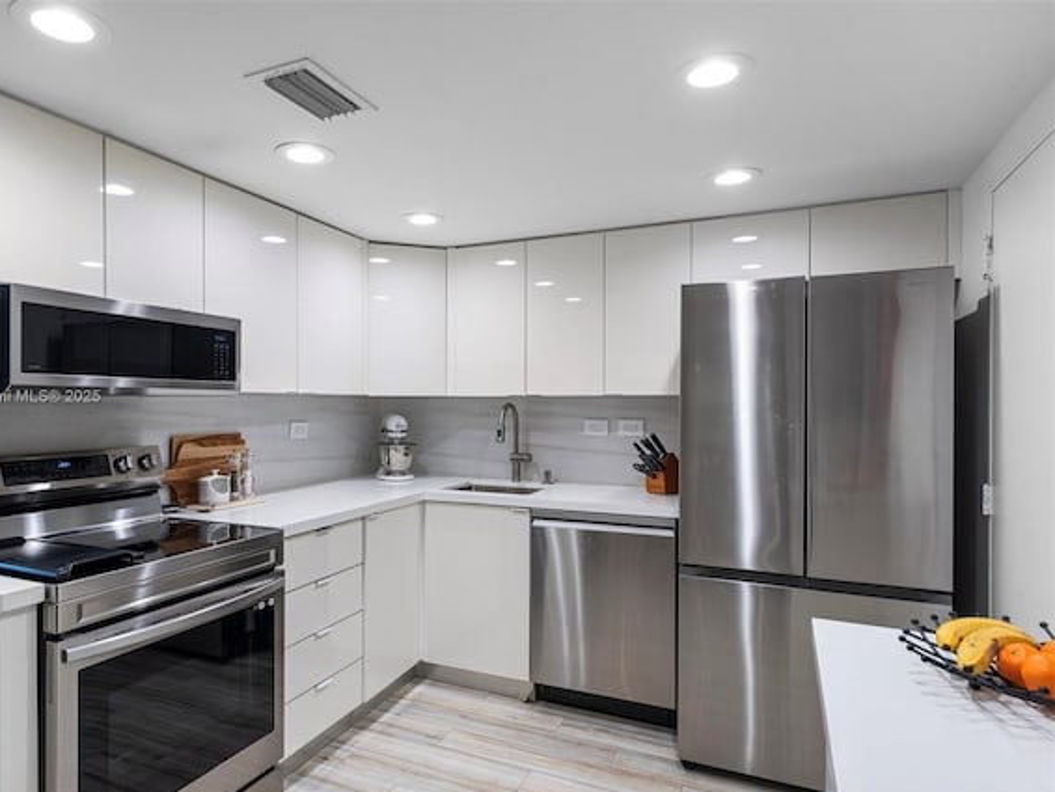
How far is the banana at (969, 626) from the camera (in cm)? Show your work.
Opposite edges: (936, 642), (1010, 622)
Real size ≈ 16.2 cm
Size in the image = √((1010 - 936)² + (642 - 622)²) = 77 px
Focal length ≈ 640 px
Depth = focal length × real size / size in the image = 640 × 16.2 / 77 = 134.6 cm
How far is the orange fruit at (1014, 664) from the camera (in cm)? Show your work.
Opposite edges: (1027, 641), (1013, 685)
Real size ≈ 8.6 cm
Size in the image = √((1027 - 1013)² + (685 - 641)²) = 46 px
Depth = focal length × real size / size in the image = 640 × 8.6 / 46 = 119.7 cm
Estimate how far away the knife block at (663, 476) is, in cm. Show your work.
Opposite edges: (669, 452), (669, 495)
Real size ≈ 21.1 cm
Size in the image = 495 - 452 = 43 px
Depth = focal length × real size / size in the image = 640 × 21.1 / 43 = 314.0 cm
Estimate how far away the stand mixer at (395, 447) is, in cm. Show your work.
Opposite edges: (396, 414), (395, 480)
Real size ≈ 38.1 cm
Size in the image = √((396 - 395)² + (480 - 414)²) = 66 px
Depth = focal length × real size / size in the image = 640 × 38.1 / 66 = 369.5 cm
